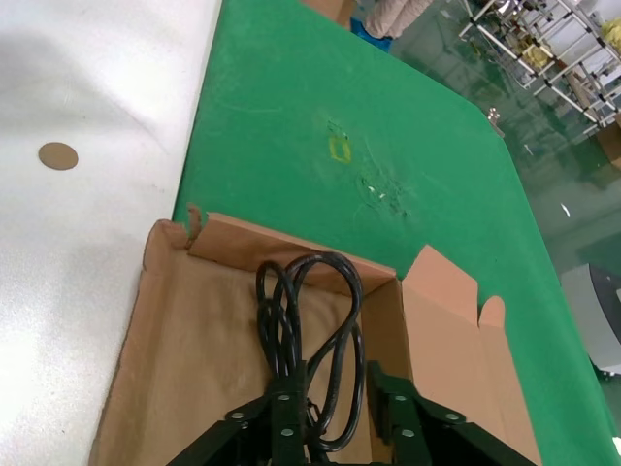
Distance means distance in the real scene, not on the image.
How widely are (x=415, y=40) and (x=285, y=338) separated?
11.614ft

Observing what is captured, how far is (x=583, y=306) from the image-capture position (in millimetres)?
1827

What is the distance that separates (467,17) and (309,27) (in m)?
4.62

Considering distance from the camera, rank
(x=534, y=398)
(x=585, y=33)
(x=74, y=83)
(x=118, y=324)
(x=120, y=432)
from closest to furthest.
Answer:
(x=120, y=432) < (x=118, y=324) < (x=74, y=83) < (x=534, y=398) < (x=585, y=33)

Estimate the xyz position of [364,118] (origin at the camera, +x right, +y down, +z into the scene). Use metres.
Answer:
(0.073, -0.165, 0.538)

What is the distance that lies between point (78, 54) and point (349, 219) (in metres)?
0.31

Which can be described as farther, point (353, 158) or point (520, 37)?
point (520, 37)

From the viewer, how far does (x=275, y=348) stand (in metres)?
0.28

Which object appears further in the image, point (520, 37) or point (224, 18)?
point (520, 37)

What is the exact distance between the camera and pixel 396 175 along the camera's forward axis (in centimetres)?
51.3

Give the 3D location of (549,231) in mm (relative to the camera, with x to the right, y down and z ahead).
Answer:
(1675, -26, 2663)

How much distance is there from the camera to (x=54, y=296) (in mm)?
247

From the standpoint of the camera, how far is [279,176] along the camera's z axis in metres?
0.40

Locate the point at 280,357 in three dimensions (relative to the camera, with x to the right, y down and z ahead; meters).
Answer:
(-0.023, 0.090, 0.279)

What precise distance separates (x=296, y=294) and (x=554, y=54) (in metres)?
4.65

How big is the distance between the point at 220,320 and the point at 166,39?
1.063 ft

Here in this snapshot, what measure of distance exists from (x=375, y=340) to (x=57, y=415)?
9.33 inches

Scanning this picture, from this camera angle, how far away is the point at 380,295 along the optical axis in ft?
1.15

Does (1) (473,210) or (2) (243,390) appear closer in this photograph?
(2) (243,390)

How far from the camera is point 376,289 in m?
0.36

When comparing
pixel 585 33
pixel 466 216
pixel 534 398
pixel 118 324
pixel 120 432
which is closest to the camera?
pixel 120 432

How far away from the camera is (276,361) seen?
0.28 meters

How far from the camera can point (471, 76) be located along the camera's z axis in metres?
3.42
